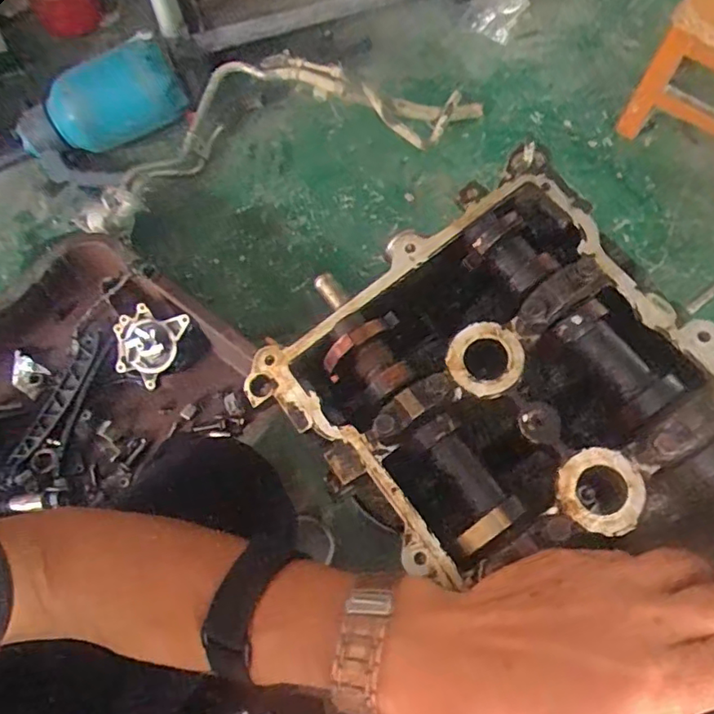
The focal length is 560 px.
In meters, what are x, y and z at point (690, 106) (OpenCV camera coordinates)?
(0.578, -0.434, 0.970)

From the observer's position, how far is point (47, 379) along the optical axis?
0.81 m

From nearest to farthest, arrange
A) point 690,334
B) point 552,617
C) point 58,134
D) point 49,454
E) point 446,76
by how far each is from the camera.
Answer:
1. point 552,617
2. point 690,334
3. point 49,454
4. point 58,134
5. point 446,76

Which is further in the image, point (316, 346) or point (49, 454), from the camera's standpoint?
point (49, 454)

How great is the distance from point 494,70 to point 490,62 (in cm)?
1.8

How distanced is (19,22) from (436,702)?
1242 mm

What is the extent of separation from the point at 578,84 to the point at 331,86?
0.47m

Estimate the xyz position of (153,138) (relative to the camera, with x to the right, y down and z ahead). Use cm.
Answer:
(-32.5, -35.0, 91.1)

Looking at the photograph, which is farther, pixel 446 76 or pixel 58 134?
pixel 446 76

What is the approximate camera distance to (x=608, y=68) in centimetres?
104.2

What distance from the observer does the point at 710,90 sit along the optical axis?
98.9 cm

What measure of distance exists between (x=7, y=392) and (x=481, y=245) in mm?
762

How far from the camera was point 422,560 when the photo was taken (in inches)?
11.08

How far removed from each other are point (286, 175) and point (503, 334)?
763mm

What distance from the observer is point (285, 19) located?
0.95m

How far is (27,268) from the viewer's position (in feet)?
2.80

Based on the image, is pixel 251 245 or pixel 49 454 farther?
pixel 251 245

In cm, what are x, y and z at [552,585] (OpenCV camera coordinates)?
(7.8, 9.1, 22.1)

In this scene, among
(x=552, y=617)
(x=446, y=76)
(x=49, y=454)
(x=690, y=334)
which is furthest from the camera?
(x=446, y=76)

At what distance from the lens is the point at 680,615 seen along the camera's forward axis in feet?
0.67

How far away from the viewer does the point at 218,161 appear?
0.96 metres

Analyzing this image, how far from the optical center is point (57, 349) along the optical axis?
824 mm

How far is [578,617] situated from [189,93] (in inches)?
36.68
